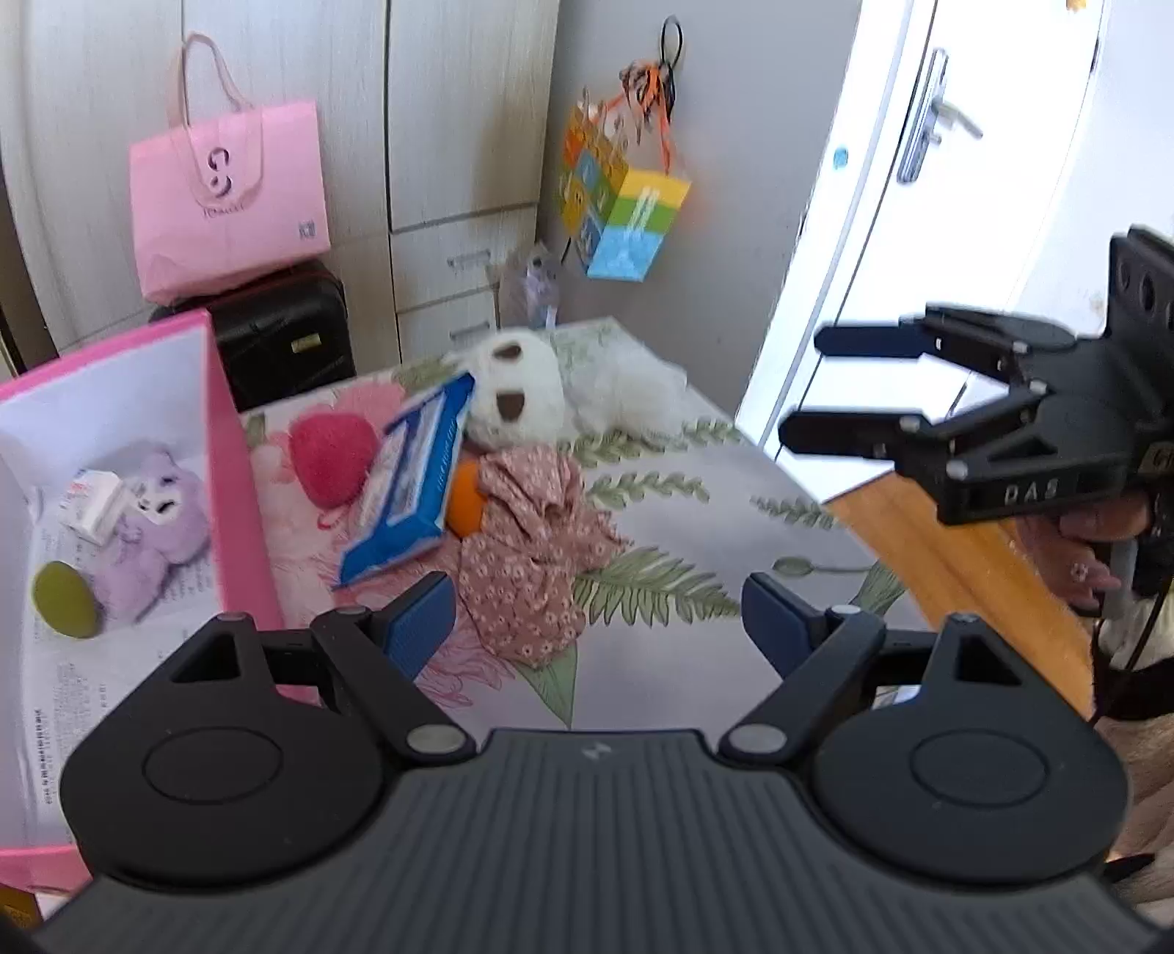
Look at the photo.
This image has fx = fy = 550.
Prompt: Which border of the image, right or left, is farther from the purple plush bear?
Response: right

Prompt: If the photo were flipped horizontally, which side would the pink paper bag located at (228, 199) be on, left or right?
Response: right

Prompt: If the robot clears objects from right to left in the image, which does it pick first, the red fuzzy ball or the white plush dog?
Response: the white plush dog

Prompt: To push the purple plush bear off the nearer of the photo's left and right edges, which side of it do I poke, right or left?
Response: right

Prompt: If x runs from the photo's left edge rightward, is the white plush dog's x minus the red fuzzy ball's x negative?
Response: no

